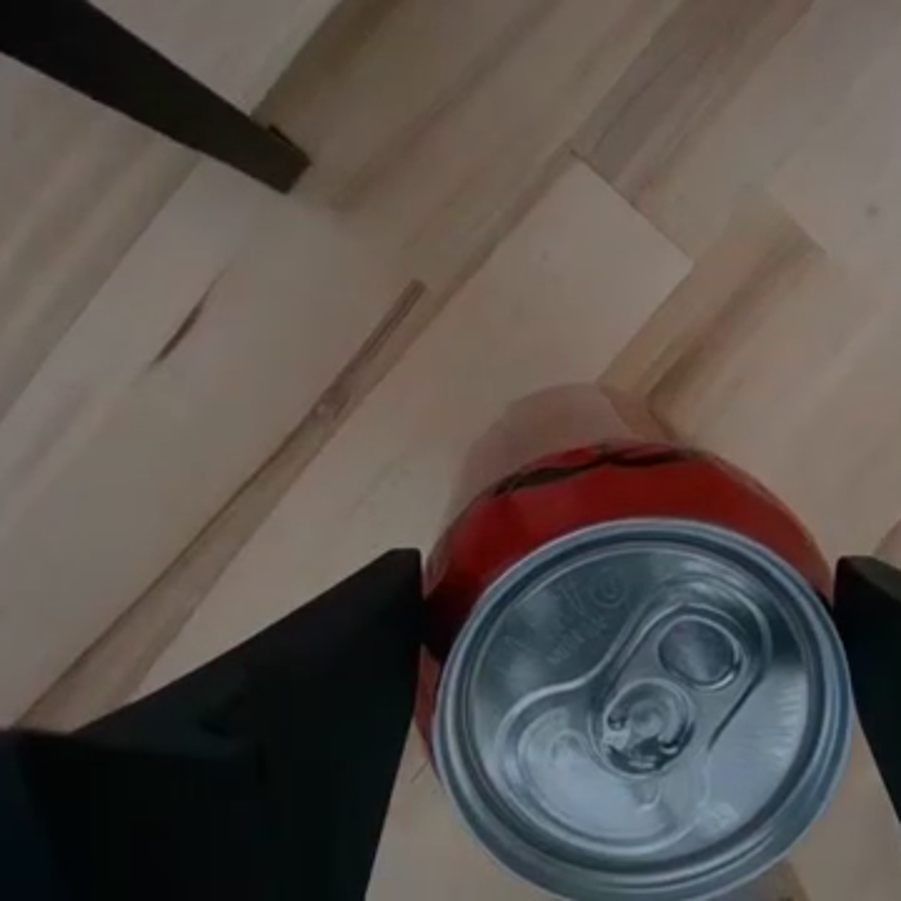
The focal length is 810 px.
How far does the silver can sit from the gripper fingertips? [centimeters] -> About 1.8cm
